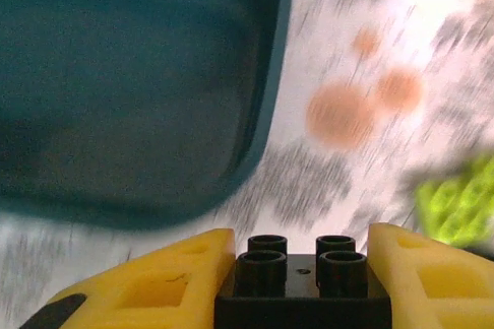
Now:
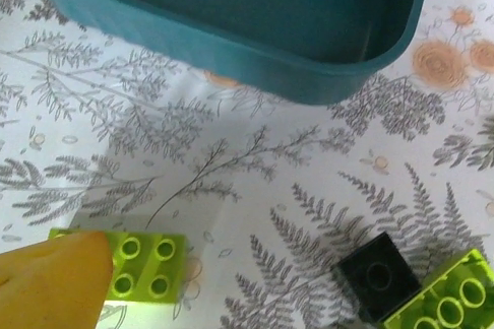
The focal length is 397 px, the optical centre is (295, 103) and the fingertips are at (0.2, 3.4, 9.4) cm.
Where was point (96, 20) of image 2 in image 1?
out of view
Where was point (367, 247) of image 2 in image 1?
out of view
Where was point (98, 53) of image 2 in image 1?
out of view
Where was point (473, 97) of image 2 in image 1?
[384, 150]
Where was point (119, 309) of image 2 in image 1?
out of view
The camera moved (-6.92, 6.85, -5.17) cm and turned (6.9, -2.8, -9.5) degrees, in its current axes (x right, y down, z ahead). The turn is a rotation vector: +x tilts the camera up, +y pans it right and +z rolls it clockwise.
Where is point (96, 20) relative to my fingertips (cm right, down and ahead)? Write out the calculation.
Match in image 1: out of view, so can't triangulate
Estimated depth: about 23.5 cm
Right of the camera = (x - centre x) * depth / focal length = (96 - 295) * 23.5 / 397 = -11.8 cm
Down from the camera = (y - centre y) * depth / focal length = (20 - 103) * 23.5 / 397 = -4.9 cm
Offset = (right, down, depth) - fingertips = (-11.8, -4.9, 23.5) - (0.2, 3.4, 9.4) = (-12.0, -8.3, 14.1) cm
Would closing now pinch that exact spot? no
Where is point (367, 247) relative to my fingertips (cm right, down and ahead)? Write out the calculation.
Match in image 1: out of view, so can't triangulate
Estimated depth: about 20.1 cm
Right of the camera = (x - centre x) * depth / focal length = (367 - 295) * 20.1 / 397 = 3.6 cm
Down from the camera = (y - centre y) * depth / focal length = (247 - 103) * 20.1 / 397 = 7.3 cm
Offset = (right, down, depth) - fingertips = (3.6, 7.3, 20.1) - (0.2, 3.4, 9.4) = (3.4, 3.9, 10.7) cm
Would closing now pinch that exact spot? no
